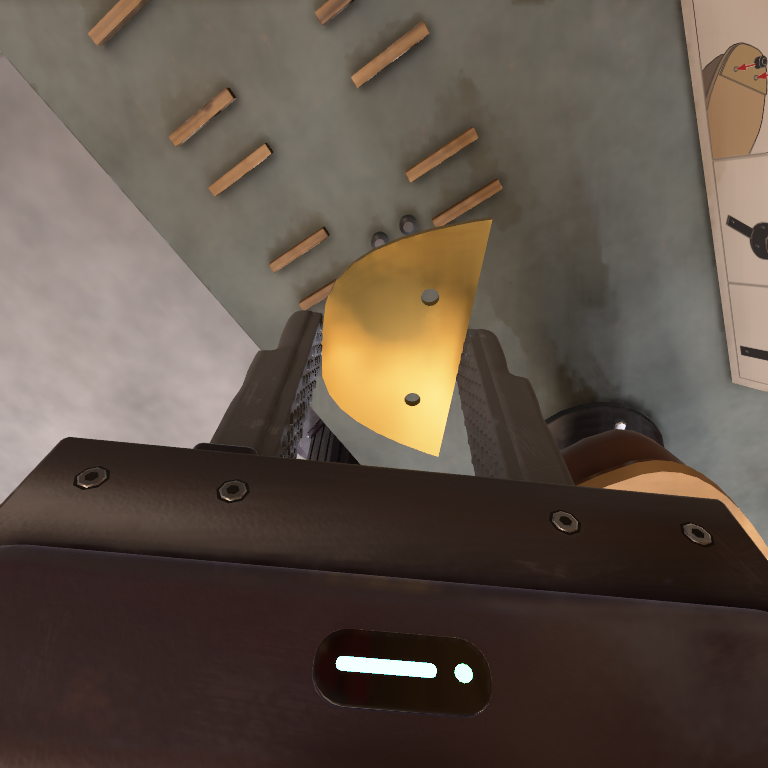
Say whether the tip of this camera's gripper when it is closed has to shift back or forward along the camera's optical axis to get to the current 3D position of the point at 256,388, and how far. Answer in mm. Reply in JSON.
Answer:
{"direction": "back", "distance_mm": 48}

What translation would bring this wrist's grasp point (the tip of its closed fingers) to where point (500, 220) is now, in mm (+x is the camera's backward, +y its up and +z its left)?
(-206, 114, -88)

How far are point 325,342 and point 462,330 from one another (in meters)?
0.05

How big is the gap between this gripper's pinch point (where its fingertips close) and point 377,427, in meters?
0.03

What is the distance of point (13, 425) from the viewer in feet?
4.82

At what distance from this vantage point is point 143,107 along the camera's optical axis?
0.33 metres

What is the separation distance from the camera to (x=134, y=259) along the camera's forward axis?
117.4cm

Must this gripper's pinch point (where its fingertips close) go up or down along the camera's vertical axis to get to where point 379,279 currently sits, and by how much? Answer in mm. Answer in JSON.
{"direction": "up", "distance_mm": 20}

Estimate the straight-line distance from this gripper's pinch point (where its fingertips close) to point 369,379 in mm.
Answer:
15

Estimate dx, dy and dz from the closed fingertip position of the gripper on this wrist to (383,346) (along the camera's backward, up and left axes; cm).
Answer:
(0.2, 0.0, 0.3)

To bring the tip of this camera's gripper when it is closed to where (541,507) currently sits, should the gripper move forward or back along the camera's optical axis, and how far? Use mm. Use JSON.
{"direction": "back", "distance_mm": 89}

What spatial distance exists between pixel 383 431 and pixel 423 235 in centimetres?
7.5

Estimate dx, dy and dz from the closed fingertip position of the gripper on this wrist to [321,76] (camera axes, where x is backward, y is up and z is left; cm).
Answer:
(-15.7, 19.5, 4.5)

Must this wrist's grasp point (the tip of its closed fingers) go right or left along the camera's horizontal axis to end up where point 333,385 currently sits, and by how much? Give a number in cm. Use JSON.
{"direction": "left", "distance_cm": 2.1}

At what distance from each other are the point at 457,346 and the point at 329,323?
44mm

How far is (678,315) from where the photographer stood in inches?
16.11

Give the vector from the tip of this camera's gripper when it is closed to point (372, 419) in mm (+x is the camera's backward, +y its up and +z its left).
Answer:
(-15, -27, 7)

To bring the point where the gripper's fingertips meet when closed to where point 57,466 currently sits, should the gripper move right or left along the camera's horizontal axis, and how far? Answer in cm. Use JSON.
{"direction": "left", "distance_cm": 5.2}

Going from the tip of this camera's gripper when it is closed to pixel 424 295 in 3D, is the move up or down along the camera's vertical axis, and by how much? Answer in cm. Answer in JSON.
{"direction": "up", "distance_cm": 6.2}

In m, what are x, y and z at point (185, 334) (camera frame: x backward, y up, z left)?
(-1.285, 0.135, 0.540)
